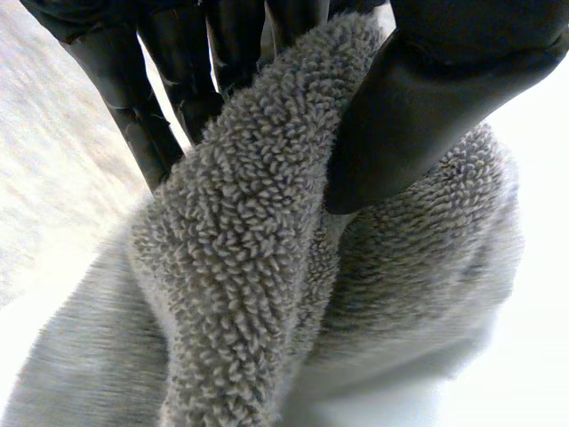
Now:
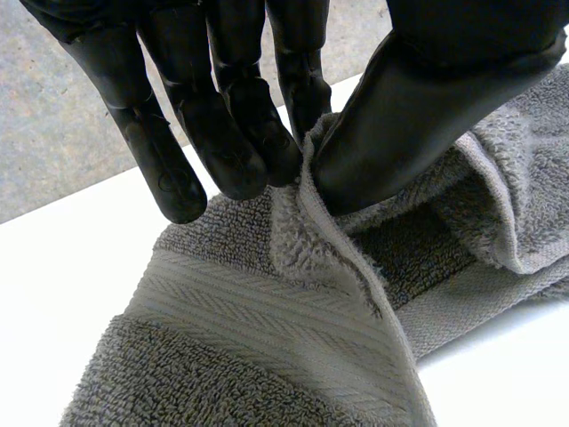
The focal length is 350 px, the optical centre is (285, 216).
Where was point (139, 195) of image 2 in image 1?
[13, 345]
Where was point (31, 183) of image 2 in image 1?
out of view
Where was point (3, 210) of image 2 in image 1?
out of view
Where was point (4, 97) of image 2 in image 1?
out of view
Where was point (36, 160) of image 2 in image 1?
out of view
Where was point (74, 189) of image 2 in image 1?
out of view
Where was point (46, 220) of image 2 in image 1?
out of view
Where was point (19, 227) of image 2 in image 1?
out of view
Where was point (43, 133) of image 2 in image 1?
out of view
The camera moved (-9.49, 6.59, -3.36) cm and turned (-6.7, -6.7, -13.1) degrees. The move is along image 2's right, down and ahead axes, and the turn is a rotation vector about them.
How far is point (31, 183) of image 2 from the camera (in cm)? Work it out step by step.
Same point in image 1: out of view, so can't triangulate
Depth ~ 55.9 cm
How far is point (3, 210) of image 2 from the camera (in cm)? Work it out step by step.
Same point in image 1: out of view, so can't triangulate
Depth ~ 55.1 cm
